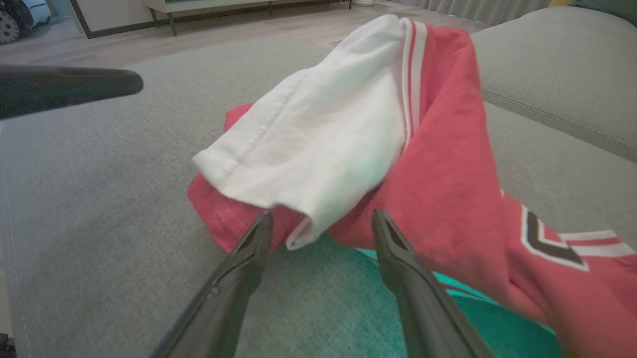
Work out how far pixel (335,32) is from the camera's viewpoint. In cm, please. 190.8 cm.
Does pixel (113,205) appear closer to the camera than pixel (123,333) in this picture? Write 1 for yes and 0 for no. 0
How far away from the viewer does pixel (188,231) sit in cm? 14.9 cm.
Pixel (439,250) is how far from the camera in cm? 9.4 cm.
Depth estimate for pixel (389,109), please. In cm, please. 12.8 cm.
What's the camera depth reading for pixel (490,13) in cm? 259.6 cm.
